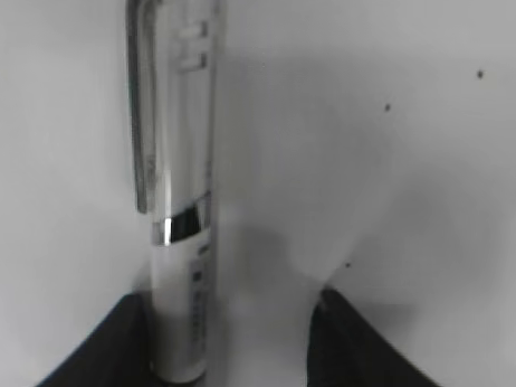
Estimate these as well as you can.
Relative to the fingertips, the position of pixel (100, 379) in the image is lower.
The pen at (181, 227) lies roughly 28 millimeters from the fingertips.
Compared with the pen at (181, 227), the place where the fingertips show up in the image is lower.
